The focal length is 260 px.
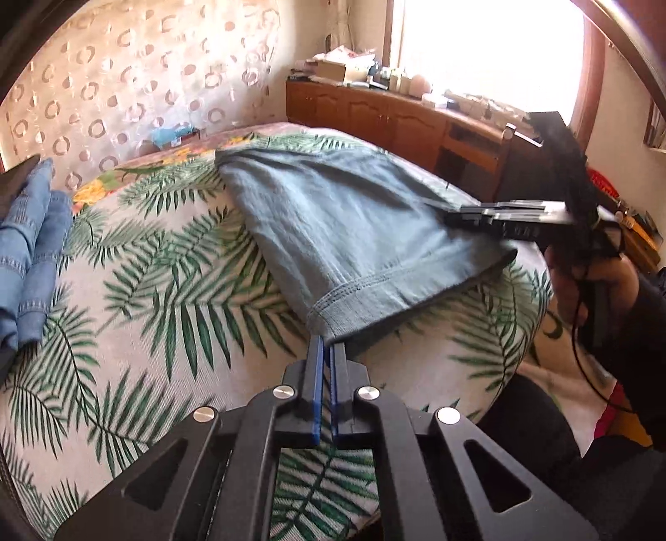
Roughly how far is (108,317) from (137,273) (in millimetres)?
48

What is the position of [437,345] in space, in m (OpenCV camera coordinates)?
(0.072, 0.042, 0.153)

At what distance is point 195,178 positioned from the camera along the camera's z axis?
0.293 meters

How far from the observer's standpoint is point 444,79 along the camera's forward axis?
1.176 meters

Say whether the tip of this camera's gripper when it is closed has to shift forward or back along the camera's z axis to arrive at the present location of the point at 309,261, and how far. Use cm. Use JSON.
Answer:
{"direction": "forward", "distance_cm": 3.5}

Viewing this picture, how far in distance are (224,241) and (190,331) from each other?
8.9cm

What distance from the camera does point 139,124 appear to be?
3.940 feet

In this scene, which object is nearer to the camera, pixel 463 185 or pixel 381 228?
pixel 381 228

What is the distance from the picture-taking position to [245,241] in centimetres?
20.9

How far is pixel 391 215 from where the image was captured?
21.9cm

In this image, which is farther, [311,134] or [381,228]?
[311,134]

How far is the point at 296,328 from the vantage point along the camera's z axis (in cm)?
15.7

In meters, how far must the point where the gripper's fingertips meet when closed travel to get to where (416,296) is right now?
0.064

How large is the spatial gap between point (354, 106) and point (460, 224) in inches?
61.37

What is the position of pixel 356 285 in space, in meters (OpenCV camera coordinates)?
(0.017, 0.002, 0.146)

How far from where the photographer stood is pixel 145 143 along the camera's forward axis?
4.329 feet

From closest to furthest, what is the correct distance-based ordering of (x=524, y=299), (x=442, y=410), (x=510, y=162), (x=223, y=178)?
(x=442, y=410) → (x=524, y=299) → (x=223, y=178) → (x=510, y=162)

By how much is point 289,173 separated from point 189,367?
215 mm

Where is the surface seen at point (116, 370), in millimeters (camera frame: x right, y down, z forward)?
(-141, 59, 121)

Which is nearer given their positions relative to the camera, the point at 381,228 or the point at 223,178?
the point at 381,228

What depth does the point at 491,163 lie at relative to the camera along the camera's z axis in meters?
0.914

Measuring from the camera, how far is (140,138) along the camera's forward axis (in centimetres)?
126.9

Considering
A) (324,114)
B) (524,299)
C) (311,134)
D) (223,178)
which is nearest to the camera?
(524,299)

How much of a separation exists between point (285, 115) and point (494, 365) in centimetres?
234.5

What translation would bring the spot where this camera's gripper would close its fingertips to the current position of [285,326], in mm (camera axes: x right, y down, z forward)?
(-26, -7, 27)

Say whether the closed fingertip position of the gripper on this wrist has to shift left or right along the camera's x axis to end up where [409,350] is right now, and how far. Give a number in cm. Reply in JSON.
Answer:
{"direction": "right", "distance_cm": 5.1}
